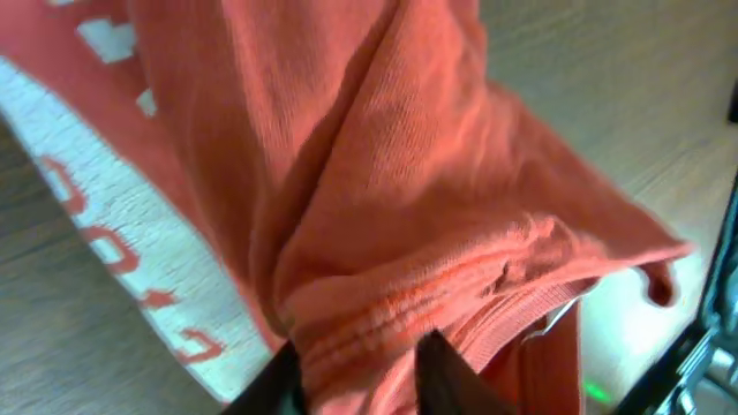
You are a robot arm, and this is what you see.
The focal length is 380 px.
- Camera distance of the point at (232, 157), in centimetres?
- About 9.7 centimetres.
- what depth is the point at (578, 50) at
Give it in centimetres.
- About 22.9 centimetres.
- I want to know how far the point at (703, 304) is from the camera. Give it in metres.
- About 0.554 metres.
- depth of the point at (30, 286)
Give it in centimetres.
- About 11.5 centimetres.
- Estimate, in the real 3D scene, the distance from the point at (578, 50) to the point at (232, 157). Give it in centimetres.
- About 22.7 centimetres.
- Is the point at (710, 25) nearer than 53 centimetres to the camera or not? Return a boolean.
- True
